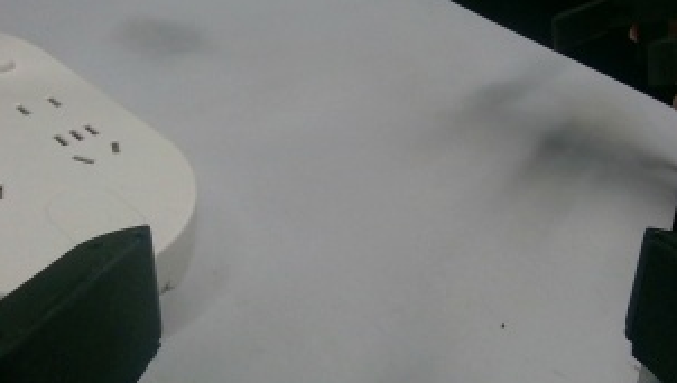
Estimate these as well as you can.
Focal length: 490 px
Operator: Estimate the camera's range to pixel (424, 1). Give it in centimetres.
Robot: 55.5 cm
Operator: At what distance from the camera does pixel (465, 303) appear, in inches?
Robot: 8.7 in
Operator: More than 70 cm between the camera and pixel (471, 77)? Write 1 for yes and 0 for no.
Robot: 0
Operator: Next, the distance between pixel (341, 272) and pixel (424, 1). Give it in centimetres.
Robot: 43.2 cm
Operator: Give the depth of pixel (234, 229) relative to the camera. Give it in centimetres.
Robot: 21.9 cm
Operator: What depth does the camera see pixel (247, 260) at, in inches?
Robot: 8.2 in
